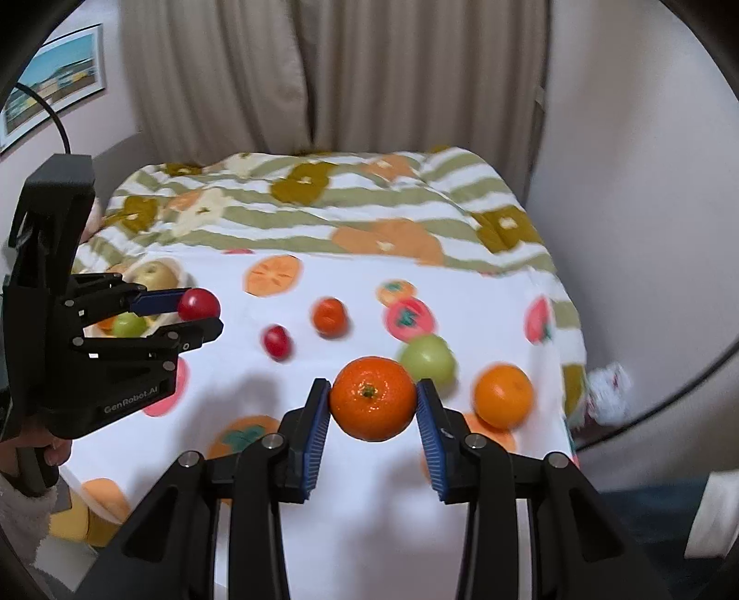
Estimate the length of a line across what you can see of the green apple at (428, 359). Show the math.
True span ≈ 5.1 cm
Opposite edges: (412, 339), (448, 385)
Apparent span = √((448 − 412)² + (385 − 339)²) = 58 px
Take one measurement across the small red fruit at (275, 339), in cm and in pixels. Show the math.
True span ≈ 3.6 cm
Opposite edges: (269, 327), (285, 358)
Apparent span = √((285 − 269)² + (358 − 327)²) = 35 px
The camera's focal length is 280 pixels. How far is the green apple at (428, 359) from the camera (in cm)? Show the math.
Depth = focal length × true span ÷ apparent span = 280 × 5.1 ÷ 58 = 24.6 cm
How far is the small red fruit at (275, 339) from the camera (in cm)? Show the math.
Depth = focal length × true span ÷ apparent span = 280 × 3.6 ÷ 35 = 28.8 cm
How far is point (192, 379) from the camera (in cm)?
26.7
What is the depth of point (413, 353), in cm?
24.0
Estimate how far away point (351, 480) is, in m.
0.208
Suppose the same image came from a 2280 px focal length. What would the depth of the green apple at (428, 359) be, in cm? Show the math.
Depth = focal length × true span ÷ apparent span = 2280 × 5.1 ÷ 58 = 200.5 cm
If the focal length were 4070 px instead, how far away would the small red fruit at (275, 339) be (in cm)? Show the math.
Depth = focal length × true span ÷ apparent span = 4070 × 3.6 ÷ 35 = 418.6 cm
